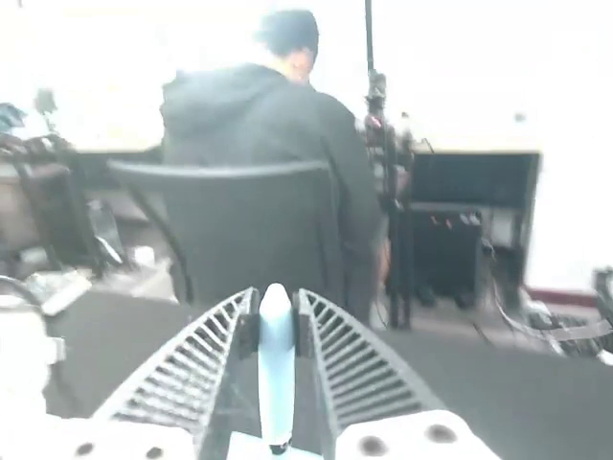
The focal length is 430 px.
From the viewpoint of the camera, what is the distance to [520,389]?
0.428 meters

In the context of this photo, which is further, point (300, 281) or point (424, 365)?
point (300, 281)

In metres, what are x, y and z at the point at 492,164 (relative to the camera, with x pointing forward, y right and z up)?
(1.471, 0.652, 0.211)

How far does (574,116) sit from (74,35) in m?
2.470

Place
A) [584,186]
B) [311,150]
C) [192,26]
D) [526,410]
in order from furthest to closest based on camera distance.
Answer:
[192,26] → [584,186] → [311,150] → [526,410]

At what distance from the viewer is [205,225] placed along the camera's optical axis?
0.700 metres

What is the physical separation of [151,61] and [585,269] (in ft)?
7.226

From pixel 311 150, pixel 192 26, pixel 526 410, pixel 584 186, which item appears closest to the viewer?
pixel 526 410

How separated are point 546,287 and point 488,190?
1.391 ft

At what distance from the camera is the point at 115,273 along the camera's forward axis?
84.39 inches

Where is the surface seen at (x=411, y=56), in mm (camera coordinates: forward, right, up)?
(1652, 423, 647)

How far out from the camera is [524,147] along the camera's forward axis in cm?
144.4

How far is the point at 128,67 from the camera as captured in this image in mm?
2370

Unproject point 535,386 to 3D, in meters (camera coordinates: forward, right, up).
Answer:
(0.430, 0.233, -0.158)

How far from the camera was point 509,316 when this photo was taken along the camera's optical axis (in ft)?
4.916

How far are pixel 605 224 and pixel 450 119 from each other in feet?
2.070

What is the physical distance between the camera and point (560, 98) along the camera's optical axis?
4.620 feet

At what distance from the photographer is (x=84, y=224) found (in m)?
2.036

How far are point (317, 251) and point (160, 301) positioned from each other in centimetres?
25.1

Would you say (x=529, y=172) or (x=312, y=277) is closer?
(x=312, y=277)

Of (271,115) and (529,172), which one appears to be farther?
(529,172)

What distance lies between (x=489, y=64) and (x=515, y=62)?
8.6 cm

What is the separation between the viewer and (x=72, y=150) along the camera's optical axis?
2.166 metres
